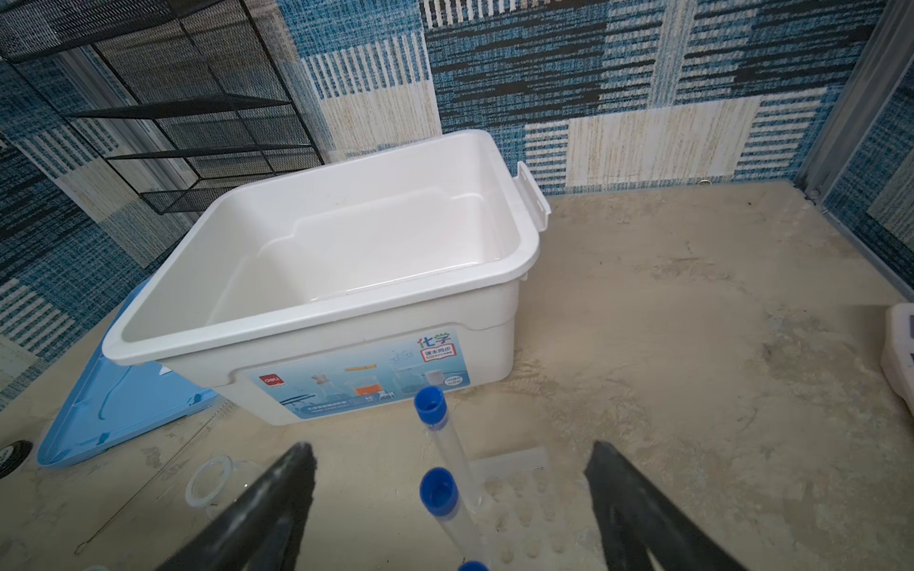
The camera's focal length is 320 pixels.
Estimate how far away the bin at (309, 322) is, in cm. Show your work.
True size ≈ 31.4 cm
Edge pixels: (102, 349), (538, 241)
Apparent size = sqrt((538 - 102)^2 + (349 - 241)^2) = 449 px
Distance = focal length * true size / apparent size = 320 * 31.4 / 449 = 22.4 cm
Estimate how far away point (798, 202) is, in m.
0.438
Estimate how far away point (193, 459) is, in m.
0.348
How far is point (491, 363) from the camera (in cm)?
30.4
